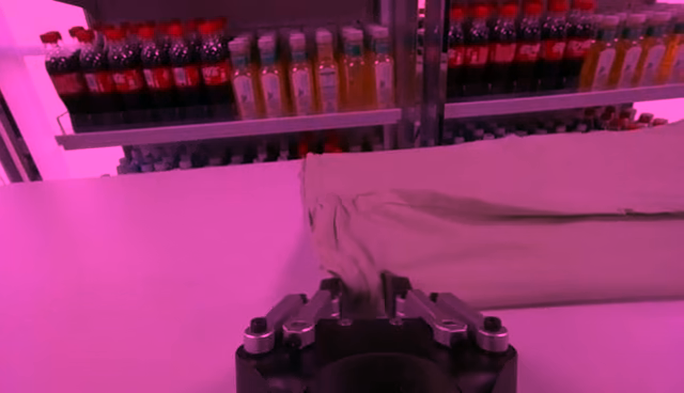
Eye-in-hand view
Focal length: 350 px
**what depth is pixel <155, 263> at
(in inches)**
10.8

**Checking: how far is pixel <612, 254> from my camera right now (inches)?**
9.6

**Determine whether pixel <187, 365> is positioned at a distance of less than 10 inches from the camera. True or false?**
true

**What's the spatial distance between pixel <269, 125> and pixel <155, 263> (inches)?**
27.6

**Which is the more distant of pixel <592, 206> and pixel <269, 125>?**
pixel <269, 125>

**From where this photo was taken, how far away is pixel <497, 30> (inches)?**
36.1

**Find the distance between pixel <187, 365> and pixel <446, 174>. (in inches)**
11.6

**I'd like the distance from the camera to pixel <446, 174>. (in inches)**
14.8

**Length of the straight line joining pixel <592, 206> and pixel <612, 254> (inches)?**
3.0

